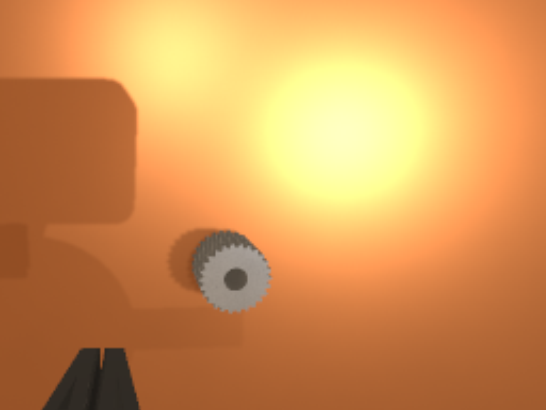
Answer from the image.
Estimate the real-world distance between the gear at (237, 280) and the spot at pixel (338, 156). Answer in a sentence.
A straight line from the gear at (237, 280) to the spot at pixel (338, 156) would be 53 mm long.

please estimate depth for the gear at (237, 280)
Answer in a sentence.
The gear at (237, 280) has a depth from the camera of 178 mm.

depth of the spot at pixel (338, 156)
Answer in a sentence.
In camera coordinates, the spot at pixel (338, 156) has a depth of 193 mm.

